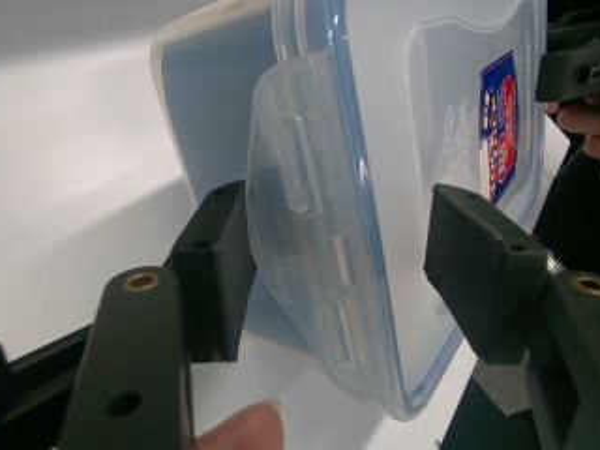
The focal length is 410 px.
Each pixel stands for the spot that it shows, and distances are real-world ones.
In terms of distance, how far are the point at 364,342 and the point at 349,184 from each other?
0.046m

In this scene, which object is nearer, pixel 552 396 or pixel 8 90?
pixel 552 396

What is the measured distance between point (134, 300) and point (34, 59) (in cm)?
14.7

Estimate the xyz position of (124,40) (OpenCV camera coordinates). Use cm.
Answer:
(-8.2, -8.6, 19.2)

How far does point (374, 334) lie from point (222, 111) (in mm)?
72

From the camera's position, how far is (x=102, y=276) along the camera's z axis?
141mm

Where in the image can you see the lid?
(387, 113)

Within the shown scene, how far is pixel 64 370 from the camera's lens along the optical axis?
0.070 m

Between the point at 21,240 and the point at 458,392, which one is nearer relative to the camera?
the point at 21,240

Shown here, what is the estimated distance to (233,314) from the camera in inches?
3.38

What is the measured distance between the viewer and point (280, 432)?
0.479 ft

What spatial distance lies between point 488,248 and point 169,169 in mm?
135

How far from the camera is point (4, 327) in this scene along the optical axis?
121 mm

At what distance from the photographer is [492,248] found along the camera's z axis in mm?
77

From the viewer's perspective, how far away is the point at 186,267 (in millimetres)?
79

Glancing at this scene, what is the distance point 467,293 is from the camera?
0.088 metres

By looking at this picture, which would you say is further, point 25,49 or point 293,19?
point 25,49

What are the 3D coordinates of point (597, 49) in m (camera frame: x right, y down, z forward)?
(0.144, -0.085, 0.190)
